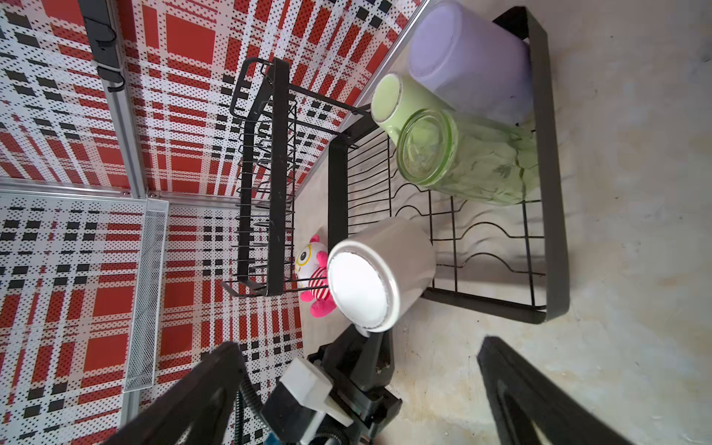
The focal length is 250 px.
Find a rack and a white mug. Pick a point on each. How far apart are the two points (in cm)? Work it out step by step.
Rack: at (369, 192), depth ≈ 52.9 cm
White mug: at (382, 263), depth ≈ 21.1 cm
Gap across the image ≈ 8.8 cm
Depth gap = 52.9 − 21.1 = 31.8 cm
Straight-line distance = √(gap across the image² + depth gap²) = √(8.8² + 31.8²) = 33.0 cm
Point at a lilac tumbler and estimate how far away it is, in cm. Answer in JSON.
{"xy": [468, 61], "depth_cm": 21.8}
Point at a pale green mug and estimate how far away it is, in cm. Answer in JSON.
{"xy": [401, 96], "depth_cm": 30.1}
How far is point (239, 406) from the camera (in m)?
0.348
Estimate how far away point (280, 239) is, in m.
0.283
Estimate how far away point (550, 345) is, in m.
0.267
